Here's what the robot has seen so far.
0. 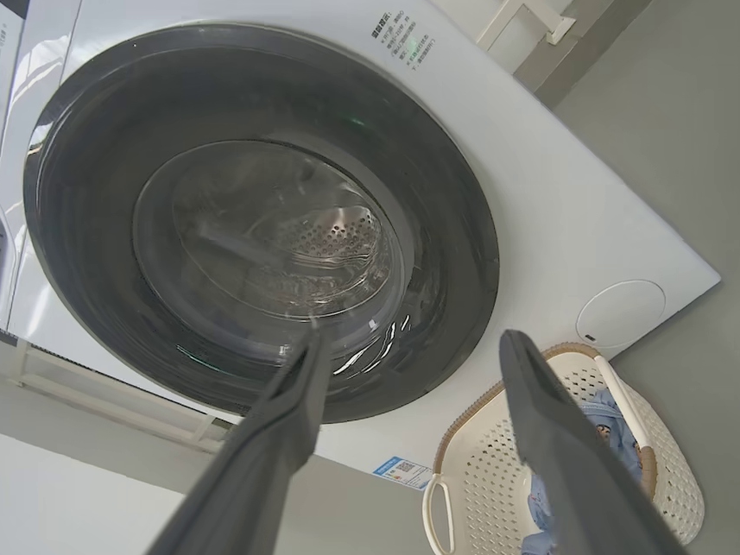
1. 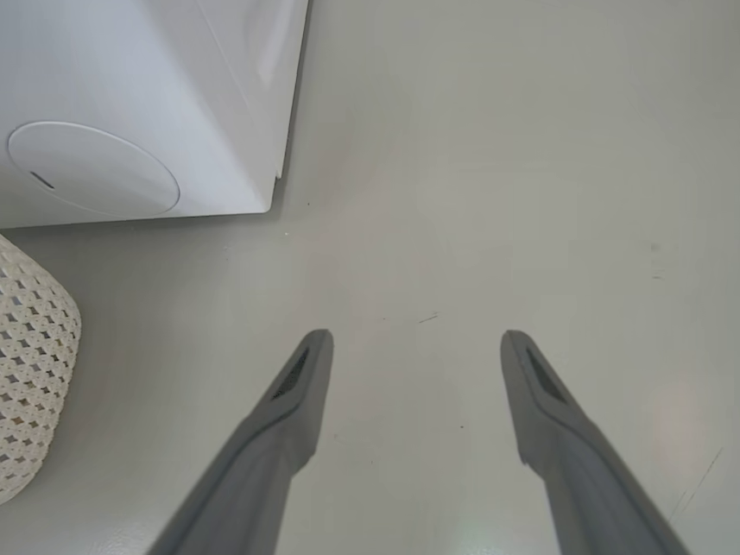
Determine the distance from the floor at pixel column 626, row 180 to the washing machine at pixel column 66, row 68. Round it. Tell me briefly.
Roughly 38 centimetres in a straight line.
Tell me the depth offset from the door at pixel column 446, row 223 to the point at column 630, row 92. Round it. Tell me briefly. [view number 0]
By about 39 centimetres.
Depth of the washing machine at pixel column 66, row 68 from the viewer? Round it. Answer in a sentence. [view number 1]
The camera is 23 centimetres from the washing machine at pixel column 66, row 68.
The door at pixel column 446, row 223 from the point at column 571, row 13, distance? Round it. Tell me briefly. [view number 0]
~96 centimetres
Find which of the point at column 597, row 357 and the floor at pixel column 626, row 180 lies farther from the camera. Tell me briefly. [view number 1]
The floor at pixel column 626, row 180, by depth.
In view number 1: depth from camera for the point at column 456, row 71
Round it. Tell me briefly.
Maybe 41 centimetres.
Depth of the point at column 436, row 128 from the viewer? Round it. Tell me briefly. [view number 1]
38 centimetres, roughly.
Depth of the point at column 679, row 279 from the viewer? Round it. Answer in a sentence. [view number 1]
The point at column 679, row 279 sits about 29 centimetres away.
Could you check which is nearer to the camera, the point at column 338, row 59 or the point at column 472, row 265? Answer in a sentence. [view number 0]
The closer one is the point at column 338, row 59.
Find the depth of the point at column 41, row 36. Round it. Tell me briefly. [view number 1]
Around 21 centimetres.
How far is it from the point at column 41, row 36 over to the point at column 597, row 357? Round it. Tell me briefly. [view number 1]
Around 36 centimetres.
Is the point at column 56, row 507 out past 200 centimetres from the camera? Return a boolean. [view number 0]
False
